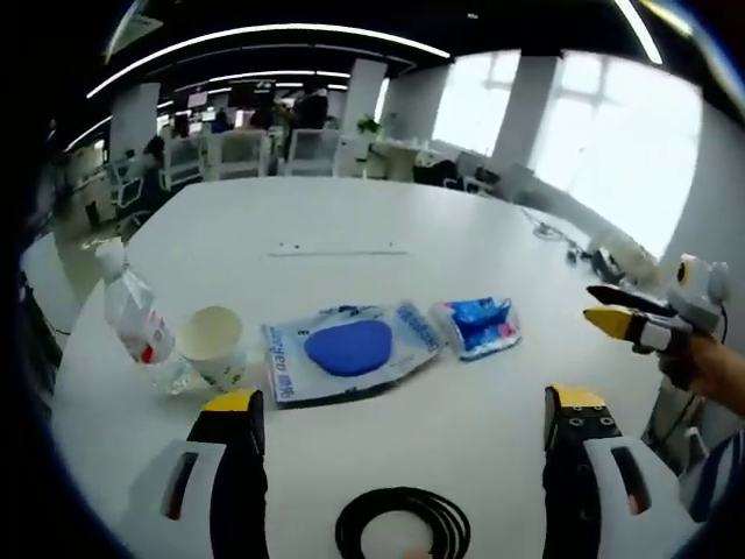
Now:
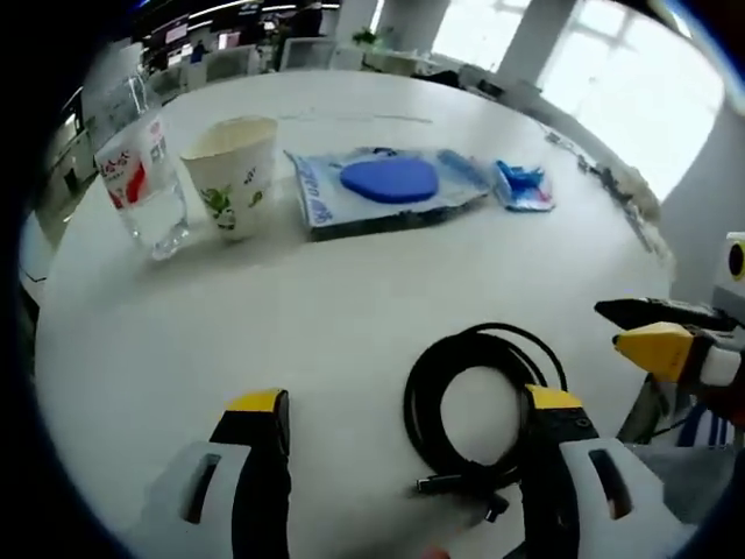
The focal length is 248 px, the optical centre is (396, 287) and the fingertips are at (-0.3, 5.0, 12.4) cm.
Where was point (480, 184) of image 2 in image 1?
[430, 345]
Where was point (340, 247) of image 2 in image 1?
[302, 417]
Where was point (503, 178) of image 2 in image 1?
[457, 332]
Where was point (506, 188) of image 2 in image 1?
[460, 341]
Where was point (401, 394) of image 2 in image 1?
[334, 526]
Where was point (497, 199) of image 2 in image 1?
[452, 351]
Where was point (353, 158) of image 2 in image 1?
[319, 323]
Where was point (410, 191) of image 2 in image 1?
[362, 363]
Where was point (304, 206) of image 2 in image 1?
[272, 382]
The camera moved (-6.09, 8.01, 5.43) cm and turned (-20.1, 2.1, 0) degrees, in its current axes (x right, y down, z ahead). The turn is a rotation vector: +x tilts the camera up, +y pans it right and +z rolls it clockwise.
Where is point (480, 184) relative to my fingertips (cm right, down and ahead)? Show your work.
Match in image 1: (430, 345)
Lens distortion: too large to triangulate
Depth by eye ≈ 25.3 cm
Right of the camera ≈ 9.5 cm
Down from the camera ≈ -11.7 cm
From the fingertips = (right, down, depth) - fingertips = (9.5, -11.7, 25.3) - (-0.3, 5.0, 12.4) = (9.8, -16.7, 12.9) cm
Is that point where the fingertips would close? no
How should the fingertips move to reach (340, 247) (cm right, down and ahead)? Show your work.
Match in image 1: (302, 417)
Lens distortion: too large to triangulate
Depth by eye ≈ 18.3 cm
Right of the camera = (x - centre x) · depth / focal length = (340 - 396) · 18.3 / 248 = -4.1 cm
Down from the camera = (y - centre y) · depth / focal length = (247 - 287) · 18.3 / 248 = -3.0 cm
From the fingertips = (right, down, depth) - fingertips = (-4.1, -3.0, 18.3) - (-0.3, 5.0, 12.4) = (-3.8, -8.0, 5.9) cm
Is that point where the fingertips would close? no
